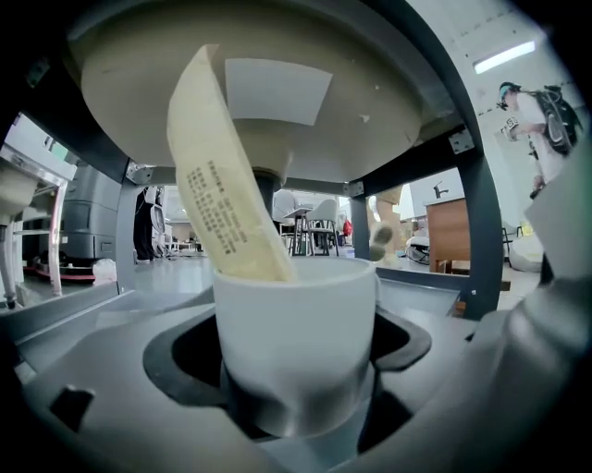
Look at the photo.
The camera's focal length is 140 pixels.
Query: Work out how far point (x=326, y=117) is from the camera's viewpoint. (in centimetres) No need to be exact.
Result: Maybe 12 cm.
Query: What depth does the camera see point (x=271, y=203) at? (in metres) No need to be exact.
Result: Estimated at 0.16 m.
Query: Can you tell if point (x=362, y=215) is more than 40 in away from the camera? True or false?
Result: false
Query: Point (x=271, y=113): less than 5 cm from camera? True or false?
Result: false
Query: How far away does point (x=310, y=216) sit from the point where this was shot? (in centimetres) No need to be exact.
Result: About 171 cm.
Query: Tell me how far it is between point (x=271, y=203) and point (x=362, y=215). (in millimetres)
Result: Around 366 mm.
